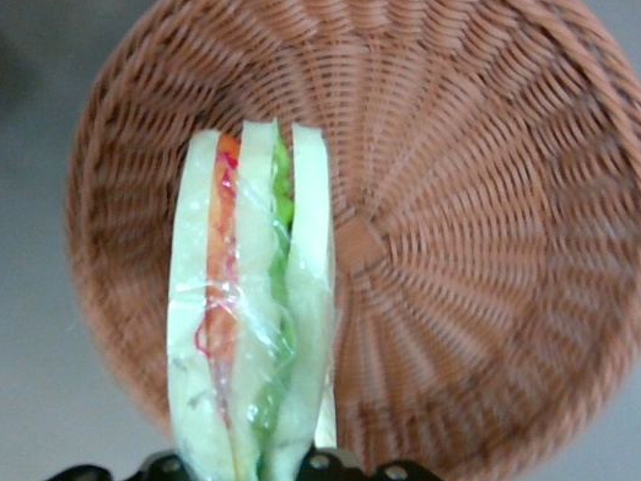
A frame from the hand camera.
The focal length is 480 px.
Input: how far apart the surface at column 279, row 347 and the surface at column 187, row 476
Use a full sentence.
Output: The straight-line distance between the surface at column 279, row 347 and the surface at column 187, row 476 is 36 mm.
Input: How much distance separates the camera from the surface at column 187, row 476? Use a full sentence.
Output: The camera depth at the surface at column 187, row 476 is 110 mm.
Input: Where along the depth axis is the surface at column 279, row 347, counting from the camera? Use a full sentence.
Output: The camera depth at the surface at column 279, row 347 is 123 mm.
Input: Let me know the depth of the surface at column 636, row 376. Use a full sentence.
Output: In this image, the depth of the surface at column 636, row 376 is roughly 285 mm.
